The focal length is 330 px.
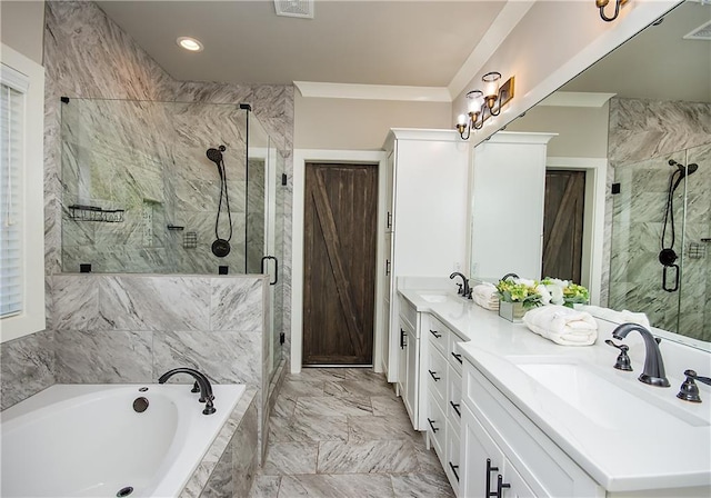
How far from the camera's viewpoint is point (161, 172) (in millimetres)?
2498

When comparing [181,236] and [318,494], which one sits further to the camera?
[181,236]

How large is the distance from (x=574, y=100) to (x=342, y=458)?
2365 millimetres

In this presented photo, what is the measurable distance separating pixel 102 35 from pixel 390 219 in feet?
7.90

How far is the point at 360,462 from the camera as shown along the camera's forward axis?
2.05 meters

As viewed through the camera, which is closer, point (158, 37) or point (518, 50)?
point (518, 50)

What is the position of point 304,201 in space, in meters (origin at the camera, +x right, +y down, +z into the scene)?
(-0.52, -0.49, 3.43)

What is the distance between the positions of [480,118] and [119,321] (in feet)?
9.11

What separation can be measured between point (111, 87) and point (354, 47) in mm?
1756

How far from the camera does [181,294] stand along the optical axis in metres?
1.92

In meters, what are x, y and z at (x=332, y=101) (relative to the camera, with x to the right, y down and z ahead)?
(-0.22, -1.44, 3.26)

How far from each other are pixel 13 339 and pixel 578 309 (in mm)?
2686

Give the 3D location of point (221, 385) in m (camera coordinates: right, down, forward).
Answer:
(-0.77, 0.79, 1.92)

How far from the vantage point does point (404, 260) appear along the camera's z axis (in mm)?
2850

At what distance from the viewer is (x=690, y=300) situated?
1.07 metres

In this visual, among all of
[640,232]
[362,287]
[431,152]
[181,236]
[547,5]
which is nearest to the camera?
[640,232]

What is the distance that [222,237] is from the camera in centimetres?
216

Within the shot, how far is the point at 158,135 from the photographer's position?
2404 mm

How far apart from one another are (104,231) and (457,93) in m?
3.02

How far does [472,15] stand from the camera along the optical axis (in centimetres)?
211

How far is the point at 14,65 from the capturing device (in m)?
1.56

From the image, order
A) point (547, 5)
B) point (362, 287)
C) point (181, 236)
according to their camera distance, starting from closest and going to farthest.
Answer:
1. point (547, 5)
2. point (181, 236)
3. point (362, 287)

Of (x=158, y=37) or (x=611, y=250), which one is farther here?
(x=158, y=37)
